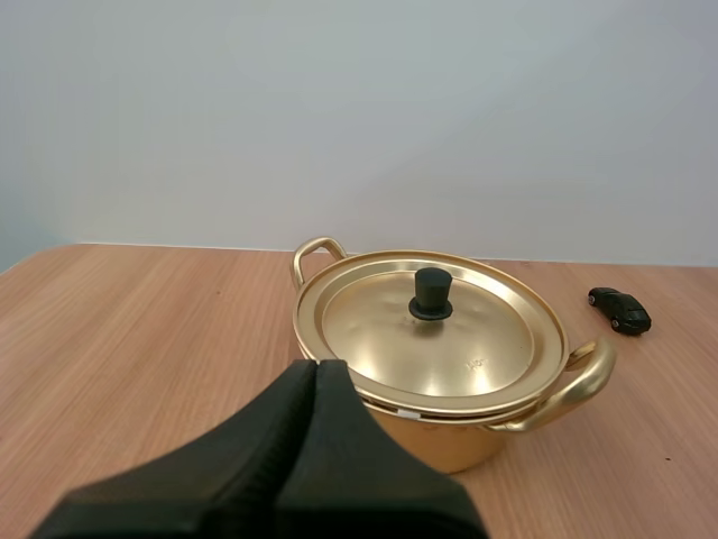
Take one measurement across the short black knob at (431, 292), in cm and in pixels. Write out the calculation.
True size: about 3.2 cm
Edge pixels: (431, 267), (431, 320)
Size in pixels = 320 - 267 = 53 px
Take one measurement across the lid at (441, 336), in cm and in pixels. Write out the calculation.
True size: about 16.3 cm
Edge pixels: (297, 302), (564, 365)
Size in pixels = sqrt((564 - 297)^2 + (365 - 302)^2) = 274 px
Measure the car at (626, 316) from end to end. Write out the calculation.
True size: about 5.9 cm
Edge pixels: (600, 287), (641, 333)
Size in pixels = sqrt((641 - 600)^2 + (333 - 287)^2) = 62 px
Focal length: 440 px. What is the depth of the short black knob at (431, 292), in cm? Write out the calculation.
Distance = focal length * true size / size in pixels = 440 * 3.2 / 53 = 26.6 cm
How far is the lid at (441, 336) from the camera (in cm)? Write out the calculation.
Distance = focal length * true size / size in pixels = 440 * 16.3 / 274 = 26.2 cm
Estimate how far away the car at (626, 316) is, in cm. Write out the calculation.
Distance = focal length * true size / size in pixels = 440 * 5.9 / 62 = 41.9 cm
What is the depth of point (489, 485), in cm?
25.6
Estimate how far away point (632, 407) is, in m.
0.315
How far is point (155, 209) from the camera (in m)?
0.486
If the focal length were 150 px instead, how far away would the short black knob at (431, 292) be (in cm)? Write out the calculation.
Distance = focal length * true size / size in pixels = 150 * 3.2 / 53 = 9.1 cm
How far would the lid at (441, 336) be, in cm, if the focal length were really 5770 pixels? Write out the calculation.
Distance = focal length * true size / size in pixels = 5770 * 16.3 / 274 = 343.3 cm
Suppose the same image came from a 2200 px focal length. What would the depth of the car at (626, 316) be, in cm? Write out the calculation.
Distance = focal length * true size / size in pixels = 2200 * 5.9 / 62 = 209.4 cm
